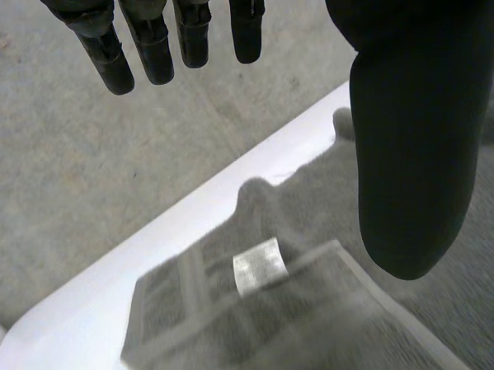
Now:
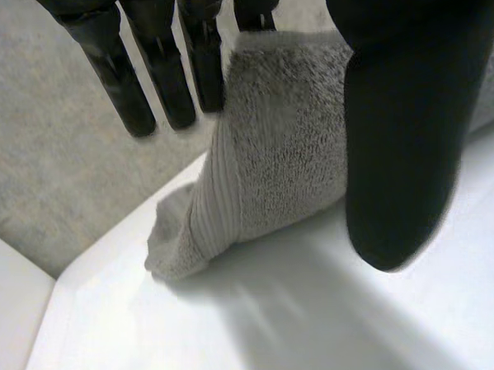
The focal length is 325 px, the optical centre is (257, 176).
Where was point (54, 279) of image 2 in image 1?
[6, 329]
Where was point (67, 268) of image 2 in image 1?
[21, 317]
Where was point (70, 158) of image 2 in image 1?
[36, 207]
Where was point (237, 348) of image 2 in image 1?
out of view
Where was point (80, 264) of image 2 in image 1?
[34, 315]
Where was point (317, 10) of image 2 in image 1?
[291, 74]
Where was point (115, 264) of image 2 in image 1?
[67, 322]
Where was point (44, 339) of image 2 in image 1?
out of view
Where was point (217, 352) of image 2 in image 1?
out of view
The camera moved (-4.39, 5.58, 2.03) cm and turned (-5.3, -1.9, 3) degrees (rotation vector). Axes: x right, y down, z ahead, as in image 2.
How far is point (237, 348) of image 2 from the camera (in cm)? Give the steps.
Match in image 1: out of view, so can't triangulate
Estimated depth ≈ 23.7 cm
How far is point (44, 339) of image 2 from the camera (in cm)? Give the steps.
Match in image 1: out of view, so can't triangulate
Estimated depth ≈ 44.6 cm
